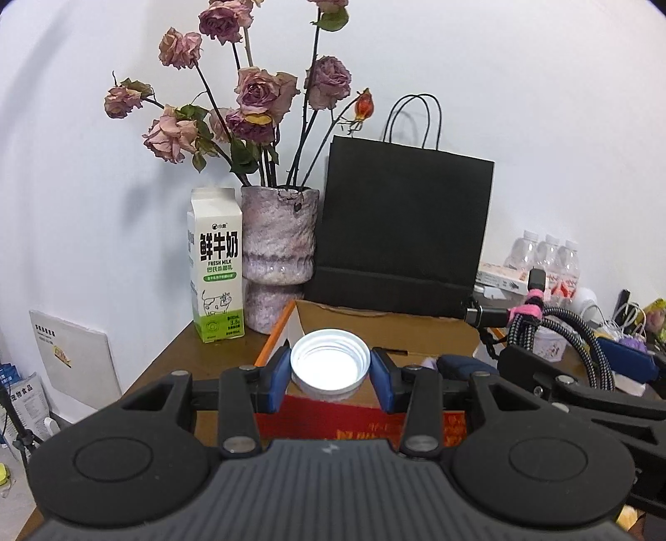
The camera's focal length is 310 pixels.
**Tell me how far it is between the surface at (x=511, y=355) and the surface at (x=162, y=332).**
73.1 centimeters

**Compute the depth of the surface at (x=511, y=355) in camera coordinates.**
13.0 centimeters

**Does the surface at (x=314, y=130) sit beyond the 20 centimeters mark from the camera? Return a boolean.**
True

**Report the depth value at the surface at (x=115, y=222).**
58.8 centimeters

**Work out how far the surface at (x=314, y=130) is from the surface at (x=532, y=201).**
45.9 centimeters

**What distance is the surface at (x=162, y=332) from the camera at?**
66.2 centimeters

**How far is the surface at (x=115, y=222) to the surface at (x=104, y=191)?**
8.3 centimeters

